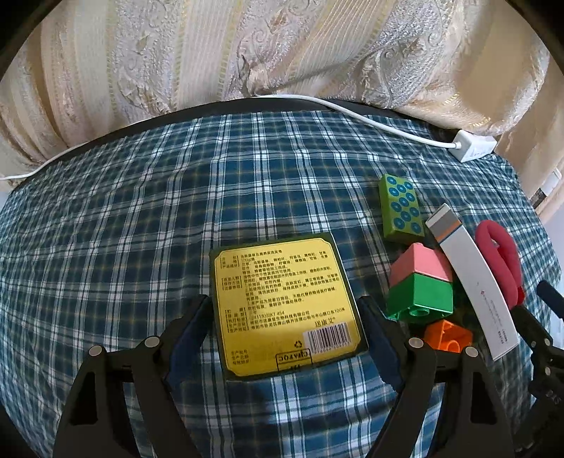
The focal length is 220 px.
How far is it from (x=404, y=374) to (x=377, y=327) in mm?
29

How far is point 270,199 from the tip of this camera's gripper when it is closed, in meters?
0.074

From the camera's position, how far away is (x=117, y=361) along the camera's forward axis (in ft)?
0.176

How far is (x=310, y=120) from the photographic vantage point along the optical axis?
23.6 cm

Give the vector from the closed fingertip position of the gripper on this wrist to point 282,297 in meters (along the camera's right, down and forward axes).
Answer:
(0.000, -0.009, -0.037)

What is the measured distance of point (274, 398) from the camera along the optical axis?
93 millimetres

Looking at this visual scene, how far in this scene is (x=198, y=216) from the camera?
0.501ft

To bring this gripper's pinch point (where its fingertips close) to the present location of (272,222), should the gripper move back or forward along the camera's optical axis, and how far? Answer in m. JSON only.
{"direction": "forward", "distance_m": 0.022}

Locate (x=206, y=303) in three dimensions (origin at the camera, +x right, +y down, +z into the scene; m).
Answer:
(-0.039, 0.034, 0.104)

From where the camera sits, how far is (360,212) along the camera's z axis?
0.532 feet

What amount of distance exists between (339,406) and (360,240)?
111 mm

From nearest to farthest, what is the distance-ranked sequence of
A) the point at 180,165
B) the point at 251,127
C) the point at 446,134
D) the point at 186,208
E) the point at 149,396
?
the point at 149,396 → the point at 186,208 → the point at 180,165 → the point at 251,127 → the point at 446,134

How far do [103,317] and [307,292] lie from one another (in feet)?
0.462

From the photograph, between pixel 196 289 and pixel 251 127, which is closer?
pixel 196 289

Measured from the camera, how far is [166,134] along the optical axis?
0.710ft

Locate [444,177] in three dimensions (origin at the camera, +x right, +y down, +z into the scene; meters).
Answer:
(0.198, -0.075, 0.203)

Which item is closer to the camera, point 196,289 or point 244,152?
point 196,289

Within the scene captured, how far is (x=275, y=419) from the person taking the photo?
86mm

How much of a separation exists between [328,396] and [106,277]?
0.169 metres

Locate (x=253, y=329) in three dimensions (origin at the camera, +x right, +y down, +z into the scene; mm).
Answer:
(-12, 38, 85)

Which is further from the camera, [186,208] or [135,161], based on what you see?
[135,161]

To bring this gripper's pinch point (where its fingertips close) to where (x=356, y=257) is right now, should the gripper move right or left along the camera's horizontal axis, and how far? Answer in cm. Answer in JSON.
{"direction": "right", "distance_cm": 5.0}

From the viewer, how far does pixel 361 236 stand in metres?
0.151

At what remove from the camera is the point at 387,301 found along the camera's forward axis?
0.126m

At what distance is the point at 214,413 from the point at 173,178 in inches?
7.28

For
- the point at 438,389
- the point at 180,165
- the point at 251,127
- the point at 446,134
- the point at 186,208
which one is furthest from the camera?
the point at 446,134

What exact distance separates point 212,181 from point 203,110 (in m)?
0.153
